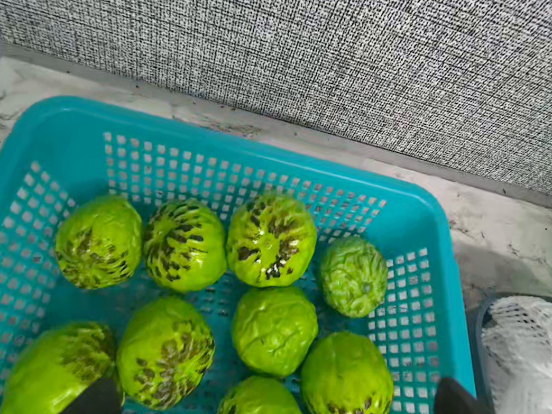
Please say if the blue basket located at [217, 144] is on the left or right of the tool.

left

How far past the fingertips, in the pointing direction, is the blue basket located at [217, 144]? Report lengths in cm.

21.0

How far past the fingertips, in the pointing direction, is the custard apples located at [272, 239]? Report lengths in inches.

6.7

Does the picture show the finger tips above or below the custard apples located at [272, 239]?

below

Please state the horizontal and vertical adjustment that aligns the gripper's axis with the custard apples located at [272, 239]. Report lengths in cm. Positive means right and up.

[0.3, -6.7]

